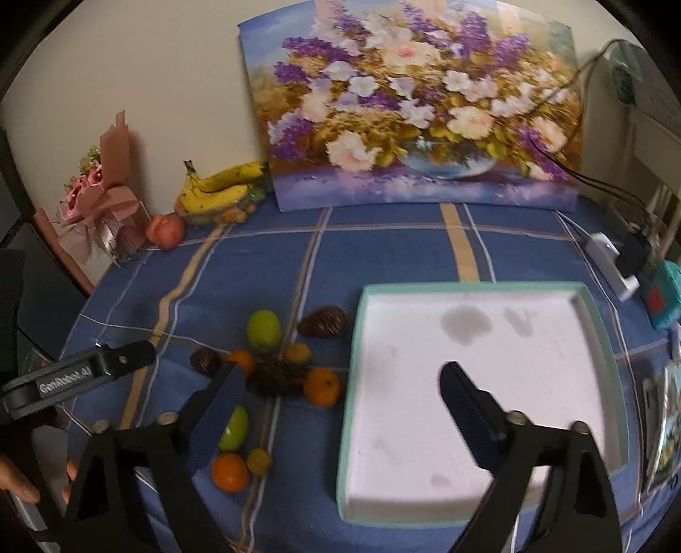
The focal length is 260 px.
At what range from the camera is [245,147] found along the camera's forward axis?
17.91 inches

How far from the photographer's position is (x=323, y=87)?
31.3 cm

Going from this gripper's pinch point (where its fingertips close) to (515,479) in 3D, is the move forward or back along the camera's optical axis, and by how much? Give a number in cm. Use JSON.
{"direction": "back", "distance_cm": 8.8}

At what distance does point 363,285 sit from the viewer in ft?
1.027

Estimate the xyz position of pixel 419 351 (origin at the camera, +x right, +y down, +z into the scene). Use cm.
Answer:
(8.0, 5.9, 24.9)

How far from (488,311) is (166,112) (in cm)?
72.3

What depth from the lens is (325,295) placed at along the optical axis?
315 mm

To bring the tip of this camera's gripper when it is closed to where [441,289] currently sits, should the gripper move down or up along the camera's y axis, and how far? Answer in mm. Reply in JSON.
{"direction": "up", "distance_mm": 39}

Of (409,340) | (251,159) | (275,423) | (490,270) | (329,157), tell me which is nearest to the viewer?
(275,423)

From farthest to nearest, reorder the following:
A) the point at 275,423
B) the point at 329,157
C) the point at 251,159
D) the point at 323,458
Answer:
the point at 251,159 > the point at 329,157 > the point at 275,423 > the point at 323,458

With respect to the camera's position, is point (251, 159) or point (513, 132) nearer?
point (513, 132)

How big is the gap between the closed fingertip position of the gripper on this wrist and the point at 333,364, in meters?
0.136

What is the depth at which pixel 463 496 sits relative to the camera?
151 mm

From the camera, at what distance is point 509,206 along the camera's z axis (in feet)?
1.222

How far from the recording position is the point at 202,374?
262mm

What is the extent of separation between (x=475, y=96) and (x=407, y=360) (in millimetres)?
392

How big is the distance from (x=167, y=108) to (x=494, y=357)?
29.36 inches

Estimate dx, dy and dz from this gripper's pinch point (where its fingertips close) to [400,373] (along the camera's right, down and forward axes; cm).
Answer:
(5.7, 4.1, 10.8)

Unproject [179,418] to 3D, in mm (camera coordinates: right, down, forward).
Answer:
(-51, 40, 64)

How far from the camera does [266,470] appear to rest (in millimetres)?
185

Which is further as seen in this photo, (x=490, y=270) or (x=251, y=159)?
(x=251, y=159)

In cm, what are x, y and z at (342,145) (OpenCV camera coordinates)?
(0.5, -23.5, 37.3)

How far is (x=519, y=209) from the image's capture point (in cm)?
36.2

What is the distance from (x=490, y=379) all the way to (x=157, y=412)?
38.1 cm

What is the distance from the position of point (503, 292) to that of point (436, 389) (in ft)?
0.444

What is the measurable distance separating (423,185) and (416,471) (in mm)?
397
